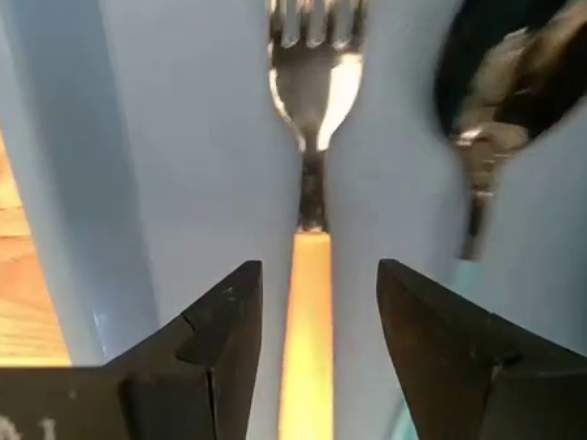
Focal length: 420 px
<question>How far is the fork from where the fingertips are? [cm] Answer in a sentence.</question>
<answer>It's 5.5 centimetres.</answer>
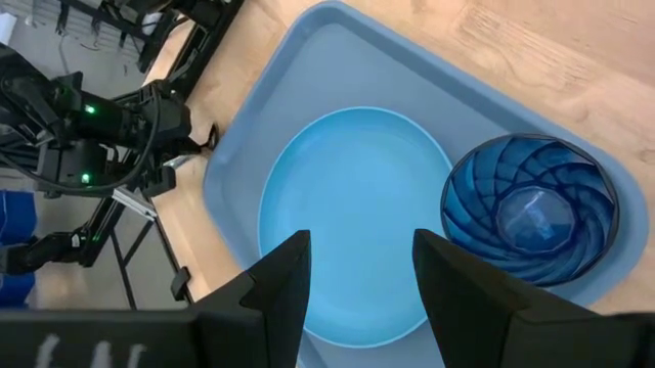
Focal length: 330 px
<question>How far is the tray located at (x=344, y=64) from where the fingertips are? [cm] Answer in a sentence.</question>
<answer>It's 35.4 centimetres.</answer>
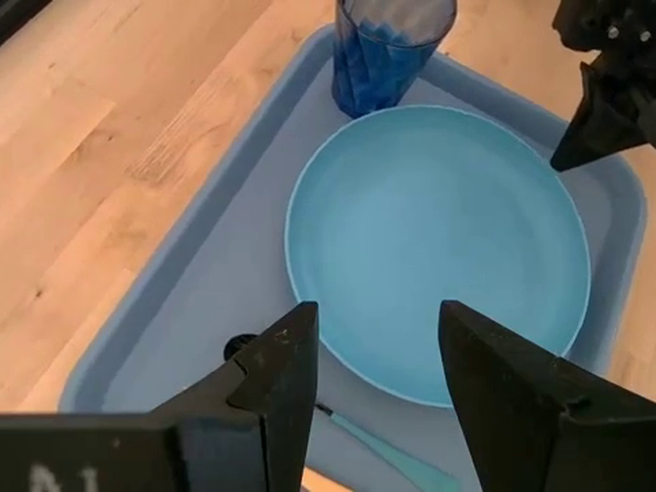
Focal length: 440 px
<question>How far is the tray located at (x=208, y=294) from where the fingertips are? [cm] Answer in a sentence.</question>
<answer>It's 25.4 centimetres.</answer>
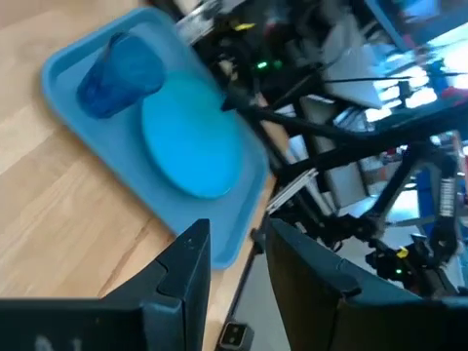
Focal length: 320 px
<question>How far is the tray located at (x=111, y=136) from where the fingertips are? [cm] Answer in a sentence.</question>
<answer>It's 42.4 centimetres.</answer>
